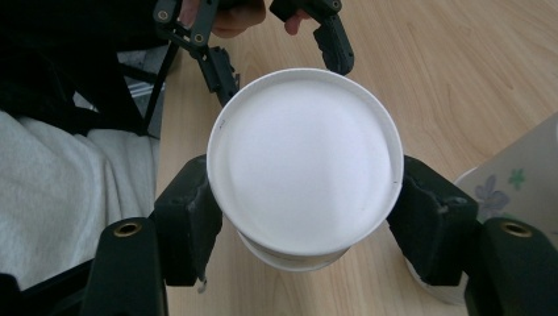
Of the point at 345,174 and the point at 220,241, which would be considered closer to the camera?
the point at 345,174

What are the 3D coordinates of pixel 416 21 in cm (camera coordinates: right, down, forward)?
(18.6, -18.3, 38.2)

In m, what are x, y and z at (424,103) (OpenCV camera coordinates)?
(0.163, -0.061, 0.318)

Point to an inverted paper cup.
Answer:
[304, 162]

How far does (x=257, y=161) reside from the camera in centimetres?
8.4

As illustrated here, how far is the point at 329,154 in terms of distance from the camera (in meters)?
0.084

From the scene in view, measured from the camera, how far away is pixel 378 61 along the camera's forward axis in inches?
14.14

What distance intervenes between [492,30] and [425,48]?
0.273 ft

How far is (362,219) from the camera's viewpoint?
0.078 meters

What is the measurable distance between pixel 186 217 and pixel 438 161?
279 mm

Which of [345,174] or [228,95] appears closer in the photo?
[345,174]

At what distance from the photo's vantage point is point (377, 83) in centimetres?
34.3

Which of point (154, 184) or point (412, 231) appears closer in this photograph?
point (412, 231)

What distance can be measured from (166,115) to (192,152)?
76mm

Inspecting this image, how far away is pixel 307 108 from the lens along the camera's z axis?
0.088m

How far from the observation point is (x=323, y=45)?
21.1 cm

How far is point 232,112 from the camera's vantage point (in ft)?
0.289
